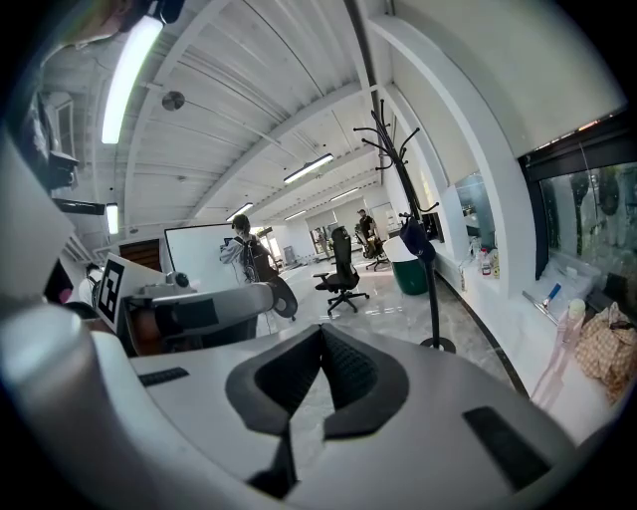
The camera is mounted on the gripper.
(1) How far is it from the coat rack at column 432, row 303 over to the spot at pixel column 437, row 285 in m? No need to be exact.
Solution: 1.3 metres.
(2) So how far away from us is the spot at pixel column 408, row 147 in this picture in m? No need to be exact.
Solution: 1.9 metres.
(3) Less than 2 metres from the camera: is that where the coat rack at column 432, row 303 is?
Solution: Yes.
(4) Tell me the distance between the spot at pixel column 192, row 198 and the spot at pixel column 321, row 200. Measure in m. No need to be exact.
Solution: 3.5 metres.
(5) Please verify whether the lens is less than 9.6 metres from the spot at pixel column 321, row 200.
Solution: Yes.
